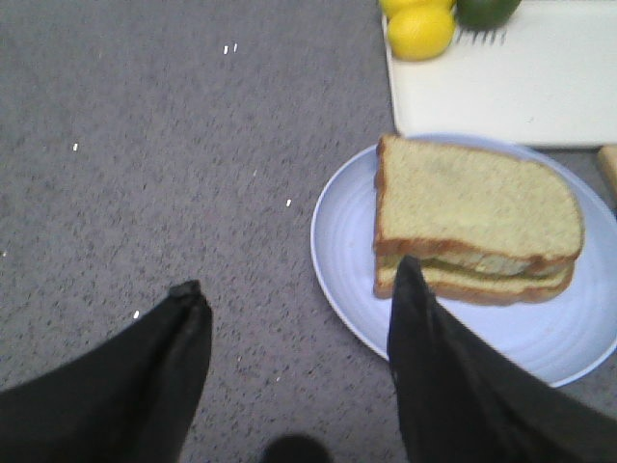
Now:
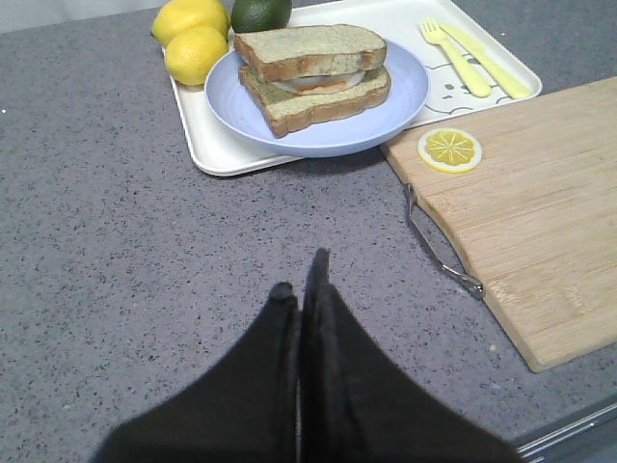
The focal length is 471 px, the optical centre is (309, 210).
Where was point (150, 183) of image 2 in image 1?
[350, 140]
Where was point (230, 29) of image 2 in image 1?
[454, 7]
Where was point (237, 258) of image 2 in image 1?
hidden
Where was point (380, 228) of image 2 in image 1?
hidden
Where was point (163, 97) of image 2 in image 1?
[375, 62]
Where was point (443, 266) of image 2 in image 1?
out of view
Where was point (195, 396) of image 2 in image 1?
on the gripper
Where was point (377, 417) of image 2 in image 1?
on the gripper
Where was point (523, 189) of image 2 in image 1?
out of view
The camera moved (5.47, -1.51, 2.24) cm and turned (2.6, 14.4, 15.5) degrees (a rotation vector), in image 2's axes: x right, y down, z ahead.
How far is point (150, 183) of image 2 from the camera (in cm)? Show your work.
In image 1: (350, 140)
Lens distortion: small
Without the rotation = (350, 140) rotated by (-2.6, -14.4, -15.5) degrees = (215, 168)
Disparity in x = 215 - 150 = 65 px
Pixels from centre = 215 - 309 = -94 px
Depth = (focal length × move right - pixels from centre × move ahead) / disparity = (471 × 5.47 - (-94) × 2.24) / 65 = (2576.37 - (-210.56)) / 65 = 2786.93 / 65 = 42.9 cm
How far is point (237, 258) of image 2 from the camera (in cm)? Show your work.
In image 1: hidden, so can't triangulate
Estimated depth ≈ 38.0 cm
